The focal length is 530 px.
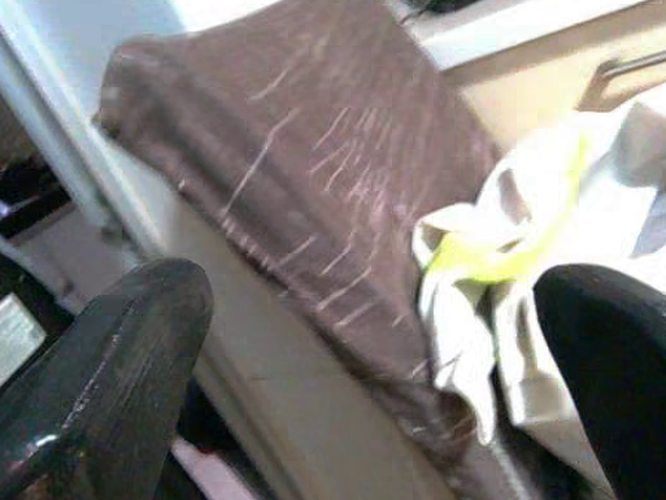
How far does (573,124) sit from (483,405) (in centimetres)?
24.0

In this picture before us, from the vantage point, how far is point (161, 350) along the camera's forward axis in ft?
0.250

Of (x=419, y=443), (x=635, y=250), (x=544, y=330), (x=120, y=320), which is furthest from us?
(x=635, y=250)

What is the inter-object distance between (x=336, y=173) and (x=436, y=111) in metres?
0.188

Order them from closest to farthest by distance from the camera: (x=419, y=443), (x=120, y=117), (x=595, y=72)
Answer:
(x=120, y=117)
(x=419, y=443)
(x=595, y=72)

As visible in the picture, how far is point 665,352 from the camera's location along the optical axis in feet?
0.218

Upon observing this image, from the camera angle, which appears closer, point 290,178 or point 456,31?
point 290,178

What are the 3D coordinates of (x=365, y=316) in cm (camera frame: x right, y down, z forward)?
(1.8, 3.6, 29.1)

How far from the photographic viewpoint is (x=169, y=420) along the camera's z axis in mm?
82

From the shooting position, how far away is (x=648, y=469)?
72mm

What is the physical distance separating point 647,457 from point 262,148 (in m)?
0.229

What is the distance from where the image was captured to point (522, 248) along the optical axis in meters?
0.338

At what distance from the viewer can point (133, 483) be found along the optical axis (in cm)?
6.9

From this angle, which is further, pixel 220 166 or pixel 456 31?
pixel 456 31

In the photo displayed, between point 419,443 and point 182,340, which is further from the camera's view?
point 419,443

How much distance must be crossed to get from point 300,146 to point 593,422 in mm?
236

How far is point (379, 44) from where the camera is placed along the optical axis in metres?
0.446

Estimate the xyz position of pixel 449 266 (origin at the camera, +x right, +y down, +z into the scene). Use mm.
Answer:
(71, 10, 323)

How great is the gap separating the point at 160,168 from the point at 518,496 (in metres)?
0.288

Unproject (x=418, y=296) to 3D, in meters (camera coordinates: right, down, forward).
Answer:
(0.051, 0.028, 0.314)

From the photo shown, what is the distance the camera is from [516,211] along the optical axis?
0.362 meters

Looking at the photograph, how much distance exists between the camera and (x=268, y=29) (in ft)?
1.124

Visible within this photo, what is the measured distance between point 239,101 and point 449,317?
0.547 ft
